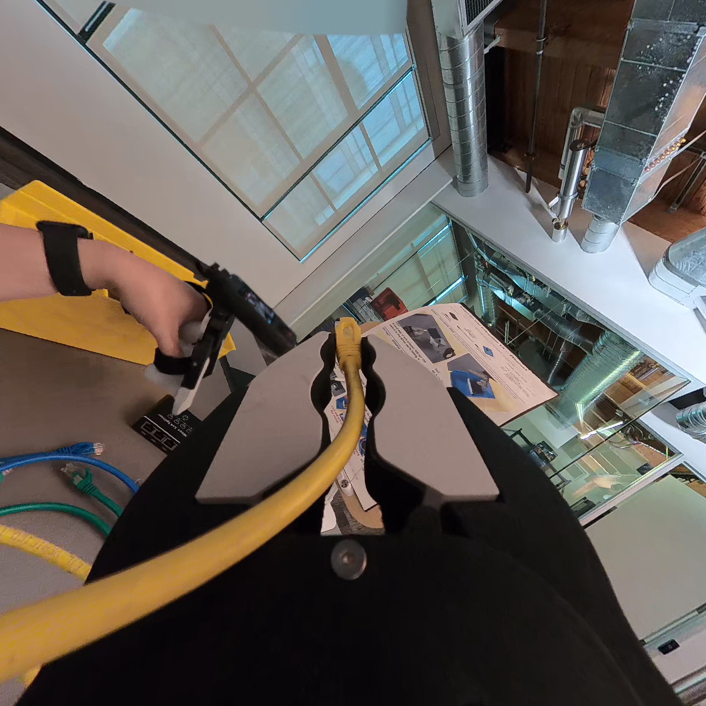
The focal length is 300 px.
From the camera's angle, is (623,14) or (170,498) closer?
(170,498)

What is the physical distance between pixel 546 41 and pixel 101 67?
286.9cm

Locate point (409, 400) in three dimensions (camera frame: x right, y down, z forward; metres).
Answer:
(0.017, 0.014, 0.090)

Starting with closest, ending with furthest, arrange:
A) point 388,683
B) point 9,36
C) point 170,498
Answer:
point 388,683, point 170,498, point 9,36

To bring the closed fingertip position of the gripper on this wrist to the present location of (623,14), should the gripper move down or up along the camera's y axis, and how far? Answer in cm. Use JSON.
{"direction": "up", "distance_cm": 204.0}

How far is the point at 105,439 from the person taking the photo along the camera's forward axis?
13.90 inches

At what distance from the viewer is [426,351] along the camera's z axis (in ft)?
1.865

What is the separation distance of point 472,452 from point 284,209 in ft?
11.490

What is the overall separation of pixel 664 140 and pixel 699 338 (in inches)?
54.05

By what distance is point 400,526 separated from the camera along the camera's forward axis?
39.9 centimetres

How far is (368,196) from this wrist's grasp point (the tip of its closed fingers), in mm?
3874

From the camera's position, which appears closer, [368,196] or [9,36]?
[9,36]

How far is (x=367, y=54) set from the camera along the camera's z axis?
2534mm

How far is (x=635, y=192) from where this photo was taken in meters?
1.872

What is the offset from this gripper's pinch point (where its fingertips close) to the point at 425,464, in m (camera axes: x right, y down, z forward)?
(0.019, 0.033, -0.075)

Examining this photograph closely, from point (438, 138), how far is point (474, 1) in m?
1.555

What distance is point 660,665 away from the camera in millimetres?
2495

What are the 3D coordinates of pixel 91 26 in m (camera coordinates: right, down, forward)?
(-1.549, -1.931, 1.751)

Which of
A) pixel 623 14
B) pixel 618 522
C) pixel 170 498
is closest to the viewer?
pixel 170 498

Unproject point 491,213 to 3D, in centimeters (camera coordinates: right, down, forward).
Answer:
(145.2, -146.7, 311.5)

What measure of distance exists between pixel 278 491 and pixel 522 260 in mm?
3310

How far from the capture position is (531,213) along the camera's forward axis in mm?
2921

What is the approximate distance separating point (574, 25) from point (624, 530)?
428.4 centimetres

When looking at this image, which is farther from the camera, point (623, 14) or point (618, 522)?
point (618, 522)

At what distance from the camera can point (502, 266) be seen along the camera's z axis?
12.505 feet

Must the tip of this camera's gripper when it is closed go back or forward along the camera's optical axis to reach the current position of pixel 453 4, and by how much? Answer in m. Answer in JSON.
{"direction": "forward", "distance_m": 1.696}

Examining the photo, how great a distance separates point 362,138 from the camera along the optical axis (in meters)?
3.015
